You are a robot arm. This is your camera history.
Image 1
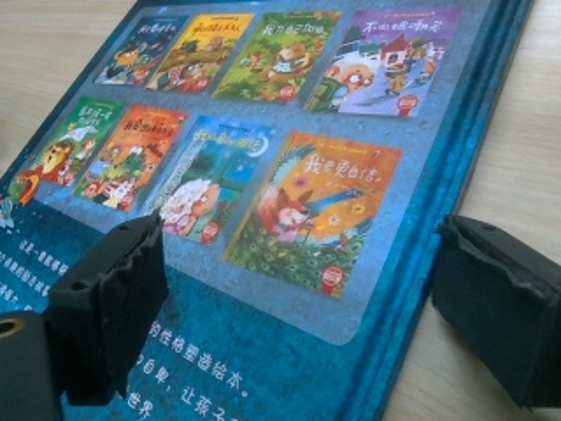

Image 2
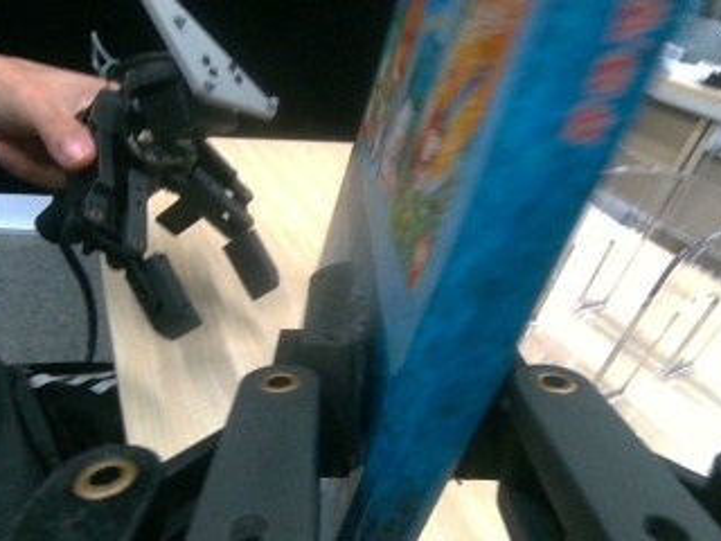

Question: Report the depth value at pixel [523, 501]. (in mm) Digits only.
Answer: 71

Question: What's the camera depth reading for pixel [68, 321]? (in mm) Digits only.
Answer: 1008

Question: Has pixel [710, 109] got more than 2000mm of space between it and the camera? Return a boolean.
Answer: False

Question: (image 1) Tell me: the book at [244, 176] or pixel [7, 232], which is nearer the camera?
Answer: book at [244, 176]

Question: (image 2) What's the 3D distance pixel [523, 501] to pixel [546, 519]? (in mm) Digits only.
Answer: 5

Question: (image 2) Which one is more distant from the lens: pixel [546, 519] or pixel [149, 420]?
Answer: pixel [149, 420]

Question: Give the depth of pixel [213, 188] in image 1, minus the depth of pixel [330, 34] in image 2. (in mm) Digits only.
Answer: -1010

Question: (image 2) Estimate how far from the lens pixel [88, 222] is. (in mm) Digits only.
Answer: 212

